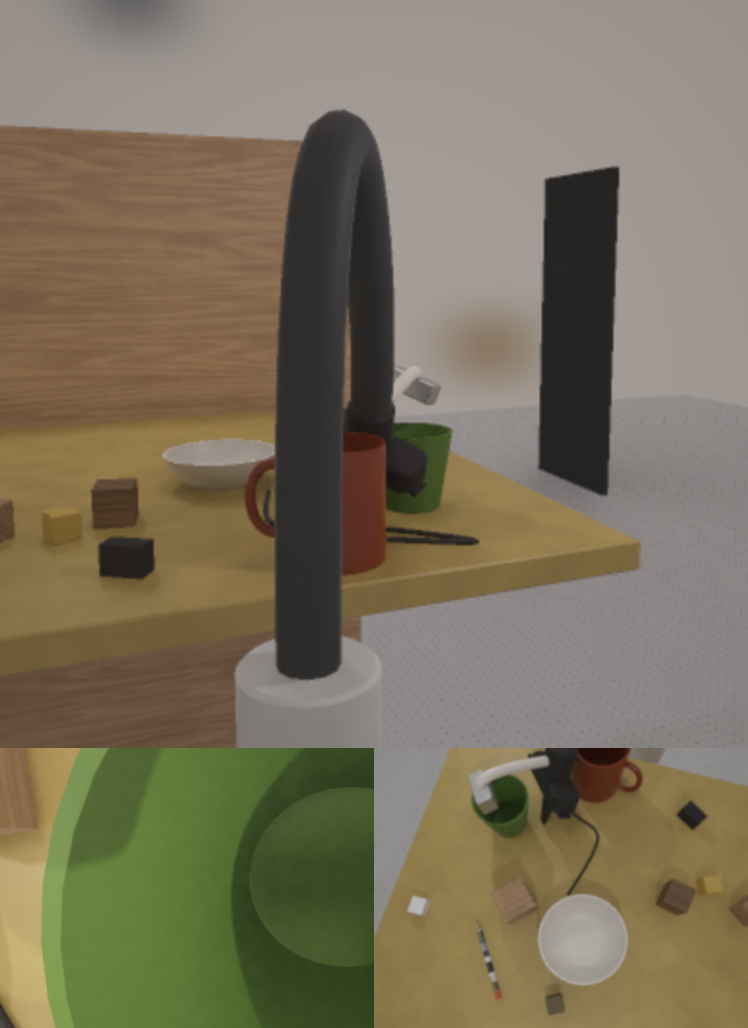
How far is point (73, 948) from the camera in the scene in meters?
0.04

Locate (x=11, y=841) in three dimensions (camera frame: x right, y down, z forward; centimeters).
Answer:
(-7.8, -2.1, 14.7)

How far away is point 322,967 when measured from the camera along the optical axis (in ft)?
0.36

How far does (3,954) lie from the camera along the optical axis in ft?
0.52

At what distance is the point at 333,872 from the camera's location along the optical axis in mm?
106

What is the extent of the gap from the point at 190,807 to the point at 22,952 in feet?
0.43

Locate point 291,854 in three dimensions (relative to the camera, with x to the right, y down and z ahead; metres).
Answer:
(0.033, -0.011, 0.109)

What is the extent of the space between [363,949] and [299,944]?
0.02 metres

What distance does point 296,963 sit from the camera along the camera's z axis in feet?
0.35

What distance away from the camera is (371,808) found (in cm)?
10.0

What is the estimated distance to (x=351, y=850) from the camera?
0.340 ft

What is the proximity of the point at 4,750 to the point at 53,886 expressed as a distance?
4.48 inches

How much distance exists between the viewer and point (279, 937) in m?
0.11

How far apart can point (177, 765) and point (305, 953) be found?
0.281 feet

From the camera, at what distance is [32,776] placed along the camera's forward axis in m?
0.14

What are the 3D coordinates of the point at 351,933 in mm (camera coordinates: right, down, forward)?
(52, 14, 107)
